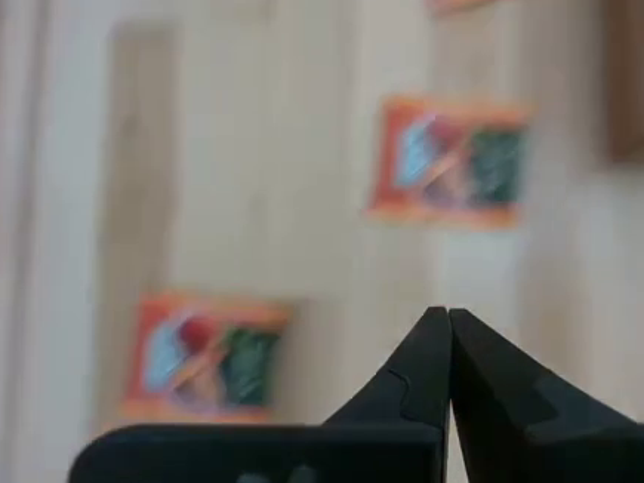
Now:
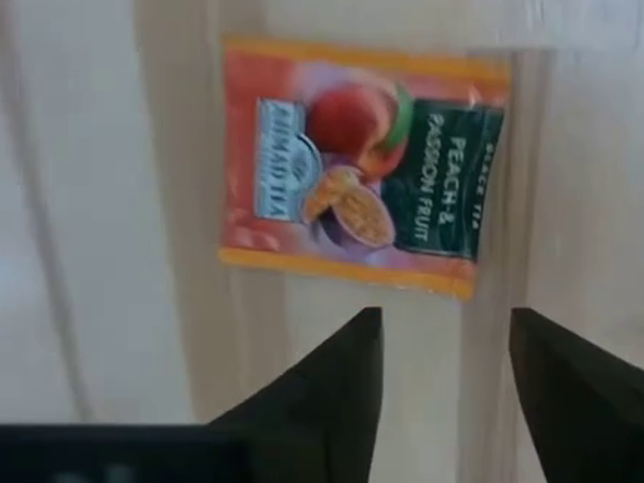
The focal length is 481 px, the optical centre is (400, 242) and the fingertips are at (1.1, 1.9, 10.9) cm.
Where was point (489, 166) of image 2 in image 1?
[276, 356]
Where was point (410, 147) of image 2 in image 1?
[233, 347]
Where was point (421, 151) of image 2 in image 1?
[240, 349]
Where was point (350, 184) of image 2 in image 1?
[196, 370]
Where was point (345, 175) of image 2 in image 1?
[193, 365]
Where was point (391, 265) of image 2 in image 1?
[222, 413]
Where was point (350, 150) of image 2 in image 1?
[195, 352]
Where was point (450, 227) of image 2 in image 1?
[258, 388]
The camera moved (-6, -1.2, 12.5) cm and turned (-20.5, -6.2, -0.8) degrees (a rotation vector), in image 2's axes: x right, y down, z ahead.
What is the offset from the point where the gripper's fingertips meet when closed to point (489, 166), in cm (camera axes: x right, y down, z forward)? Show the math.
In image 1: (276, 356)
Lens distortion: small
With the camera's turn undone = (276, 356) rotated by (20.5, 6.2, 0.8) degrees = (332, 179)
Disparity in x = 332 - 489 = -157 px
Pixels from centre = 332 - 400 = -68 px
Depth = (focal length * move right - pixels from centre * move ahead) / disparity = (481 * (-6) - (-68) * 12.5) / (-157) = (-2886 - (-850)) / (-157) = -2036 / (-157) = 13.0 cm
Right of the camera = (x - centre x) * depth / focal length = (489 - 400) * 13.0 / 481 = 2.4 cm
Down from the camera = (y - centre y) * depth / focal length = (166 - 242) * 13.0 / 481 = -2.1 cm
Offset = (right, down, depth) - fingertips = (2.4, -2.1, 13.0) - (1.1, 1.9, 10.9) = (1.3, -4.0, 2.1) cm
Would closing now pinch that exact spot? no
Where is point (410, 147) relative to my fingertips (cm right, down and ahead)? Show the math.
In image 1: (233, 347)
Lens distortion: small
With the camera's turn undone = (233, 347) rotated by (20.5, 6.2, 0.8) degrees = (291, 170)
Disparity in x = 291 - 410 = -119 px
Pixels from centre = 291 - 400 = -109 px
Depth = (focal length * move right - pixels from centre * move ahead) / disparity = (481 * (-6) - (-109) * 12.5) / (-119) = (-2886 - (-1362.5)) / (-119) = -1523.5 / (-119) = 12.8 cm
Right of the camera = (x - centre x) * depth / focal length = (410 - 400) * 12.8 / 481 = 0.3 cm
Down from the camera = (y - centre y) * depth / focal length = (147 - 242) * 12.8 / 481 = -2.5 cm
Offset = (right, down, depth) - fingertips = (0.3, -2.5, 12.8) - (1.1, 1.9, 10.9) = (-0.8, -4.4, 1.9) cm
Would closing now pinch that exact spot? no
